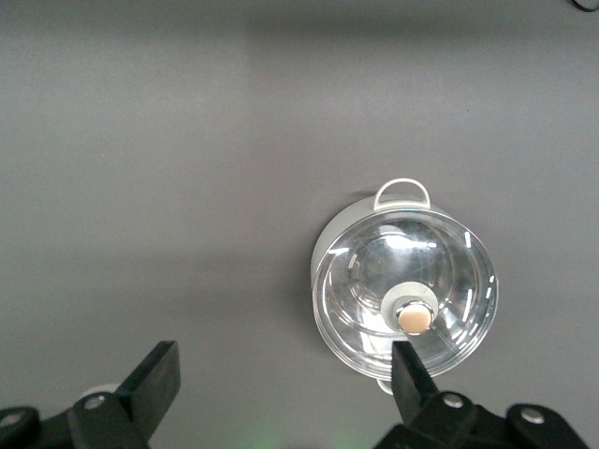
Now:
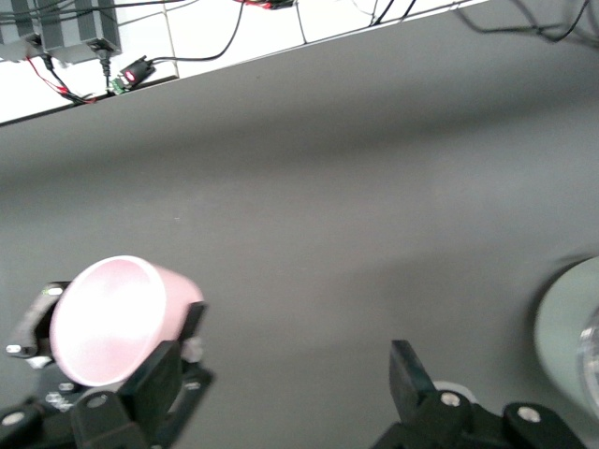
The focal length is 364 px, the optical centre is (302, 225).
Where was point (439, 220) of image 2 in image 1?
[247, 130]
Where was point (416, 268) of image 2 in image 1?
[216, 176]
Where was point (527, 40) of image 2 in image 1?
out of view
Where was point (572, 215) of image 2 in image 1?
[374, 151]
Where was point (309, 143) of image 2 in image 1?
[122, 14]
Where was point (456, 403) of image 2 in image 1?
on the gripper
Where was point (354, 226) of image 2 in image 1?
[160, 120]
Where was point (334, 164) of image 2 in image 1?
[147, 45]
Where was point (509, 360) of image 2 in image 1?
[290, 280]
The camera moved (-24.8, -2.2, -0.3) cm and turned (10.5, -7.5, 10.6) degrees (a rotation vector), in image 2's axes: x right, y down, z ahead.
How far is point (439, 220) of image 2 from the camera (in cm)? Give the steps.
Match in image 1: (247, 130)
Lens distortion: small
Corrected for the turn = (247, 130) rotated by (-10.5, 7.5, -10.6) degrees = (286, 206)
Disparity in x = 286 - 439 = -153 px
Pixels from centre = 286 - 302 = -16 px
Depth = (focal length * move right - pixels from centre * move ahead) / disparity = (364 * (-24.8) - (-16) * (-0.3)) / (-153) = (-9027.2 - 4.8) / (-153) = -9032 / (-153) = 59.0 cm
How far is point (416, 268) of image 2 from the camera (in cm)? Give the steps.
Match in image 1: (216, 176)
Lens distortion: small
Corrected for the turn = (216, 176) rotated by (-10.5, 7.5, -10.6) degrees = (264, 255)
Disparity in x = 264 - 416 = -152 px
Pixels from centre = 264 - 302 = -38 px
Depth = (focal length * move right - pixels from centre * move ahead) / disparity = (364 * (-24.8) - (-38) * (-0.3)) / (-152) = (-9027.2 - 11.4) / (-152) = -9038.6 / (-152) = 59.5 cm
